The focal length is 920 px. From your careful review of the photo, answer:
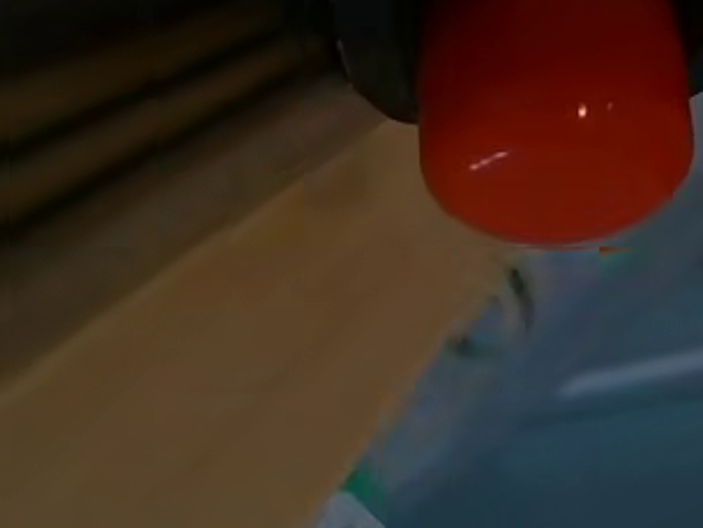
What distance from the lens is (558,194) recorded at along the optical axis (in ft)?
0.239

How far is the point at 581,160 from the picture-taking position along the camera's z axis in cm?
7.0

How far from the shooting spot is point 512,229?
3.02 inches

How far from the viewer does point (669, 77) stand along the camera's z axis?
0.069 metres

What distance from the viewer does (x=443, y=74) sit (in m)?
0.074

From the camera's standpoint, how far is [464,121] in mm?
71

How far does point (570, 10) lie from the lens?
70mm

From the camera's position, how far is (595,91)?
0.221ft

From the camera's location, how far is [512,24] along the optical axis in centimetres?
7.1
